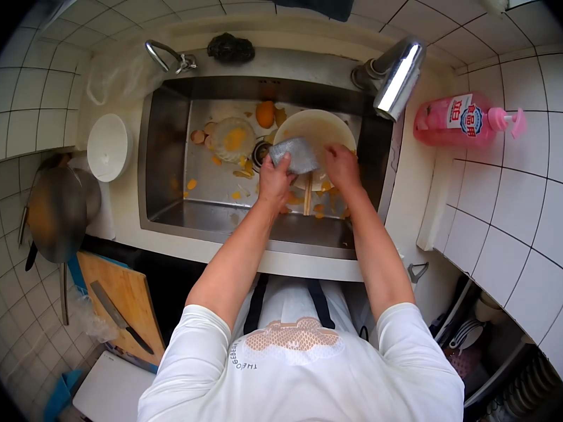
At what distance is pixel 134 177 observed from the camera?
1.438 ft

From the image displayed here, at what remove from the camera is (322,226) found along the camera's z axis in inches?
25.90

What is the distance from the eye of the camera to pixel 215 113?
22.53 inches

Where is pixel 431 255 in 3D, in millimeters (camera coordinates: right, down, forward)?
(385, 111, 450)

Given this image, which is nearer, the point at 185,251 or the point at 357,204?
the point at 357,204

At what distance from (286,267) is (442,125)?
1.435 feet

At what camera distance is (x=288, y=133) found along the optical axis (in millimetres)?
507

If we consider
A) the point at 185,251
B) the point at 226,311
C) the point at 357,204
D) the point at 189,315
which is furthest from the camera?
the point at 185,251

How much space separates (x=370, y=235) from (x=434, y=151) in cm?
25.4

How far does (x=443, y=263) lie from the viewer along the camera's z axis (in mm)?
454

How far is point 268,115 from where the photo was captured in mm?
548

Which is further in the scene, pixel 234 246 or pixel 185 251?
pixel 185 251

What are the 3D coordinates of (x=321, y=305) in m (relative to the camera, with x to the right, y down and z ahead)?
(0.083, 0.199, 0.419)

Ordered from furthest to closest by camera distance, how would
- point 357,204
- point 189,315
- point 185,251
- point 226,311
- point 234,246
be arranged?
1. point 185,251
2. point 357,204
3. point 234,246
4. point 226,311
5. point 189,315

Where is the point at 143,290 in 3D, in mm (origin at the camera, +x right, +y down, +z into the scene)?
(-363, 203, 451)

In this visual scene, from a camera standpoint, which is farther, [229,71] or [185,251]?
[185,251]

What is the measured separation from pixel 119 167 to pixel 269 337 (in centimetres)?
45.1

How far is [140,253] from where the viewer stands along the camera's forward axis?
0.470 metres

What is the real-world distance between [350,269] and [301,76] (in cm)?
43.0

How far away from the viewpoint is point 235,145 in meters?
0.581

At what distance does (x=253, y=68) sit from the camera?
36.9 cm

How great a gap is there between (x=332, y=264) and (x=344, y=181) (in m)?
0.192

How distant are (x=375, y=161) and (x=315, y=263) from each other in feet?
1.063
